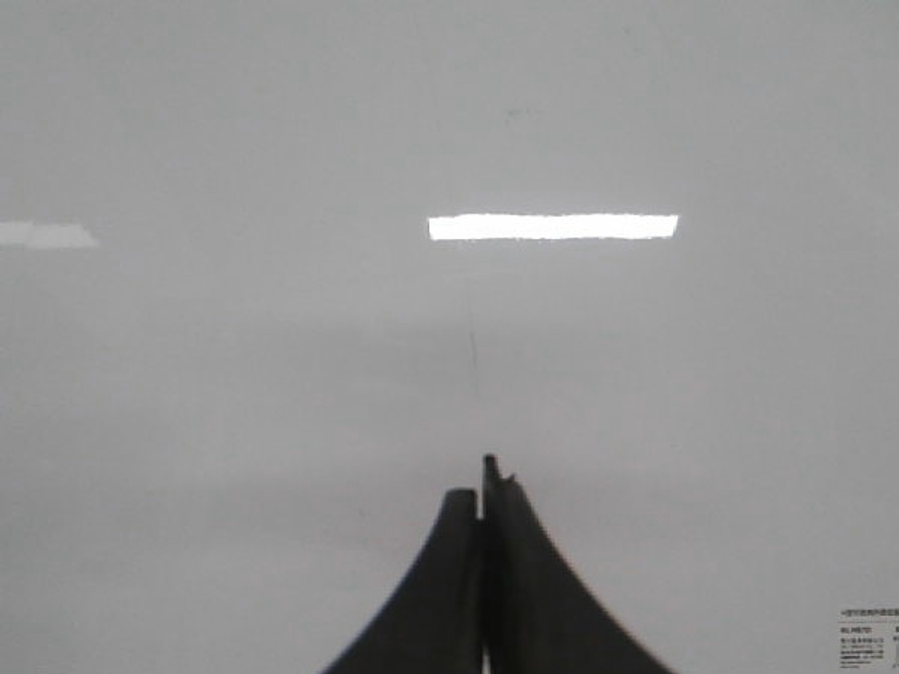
What three-part shift, in the hand's frame, reaches the small printed label at pixel (x=895, y=637)? 18.3 centimeters to the right; 16.8 centimeters down; 16.6 centimeters forward
Is the gripper going to be short of the whiteboard at pixel (x=225, y=449) even after moving 8 centimeters in the direction it points? Yes
lateral delta fingertips to the whiteboard at pixel (x=225, y=449) 11.2 centimeters to the left
